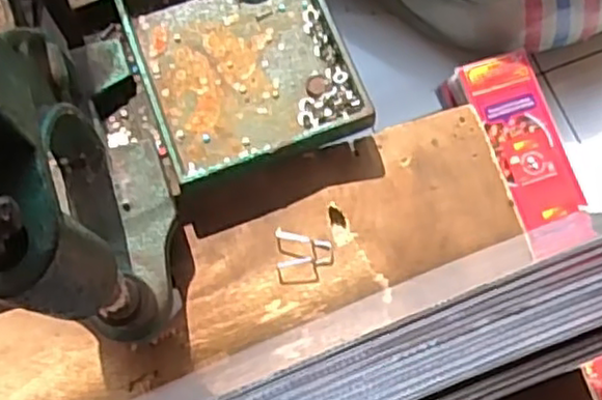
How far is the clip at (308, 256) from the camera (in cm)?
45.2
